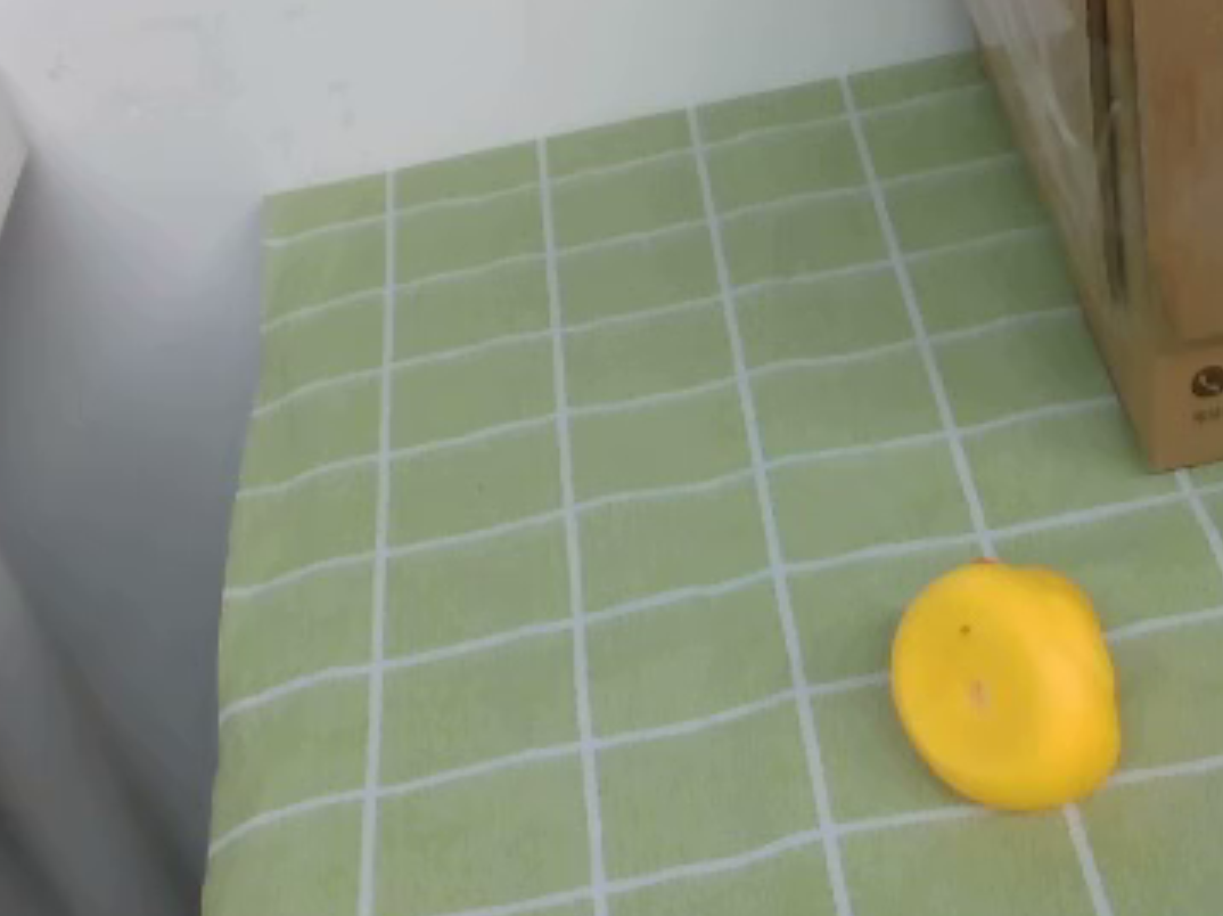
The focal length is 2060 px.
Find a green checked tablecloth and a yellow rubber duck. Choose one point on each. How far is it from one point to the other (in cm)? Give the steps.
Green checked tablecloth: pixel (633, 815), depth ≈ 44.7 cm
Yellow rubber duck: pixel (1006, 681), depth ≈ 41.9 cm
Gap in the image plane ≈ 8.3 cm
Depth gap = 44.7 − 41.9 = 2.8 cm
Distance = √(gap in the image plane² + depth gap²) = √(8.3² + 2.8²) = 8.8 cm
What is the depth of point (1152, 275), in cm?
45.6
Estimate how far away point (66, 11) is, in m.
0.65
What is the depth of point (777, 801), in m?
0.44
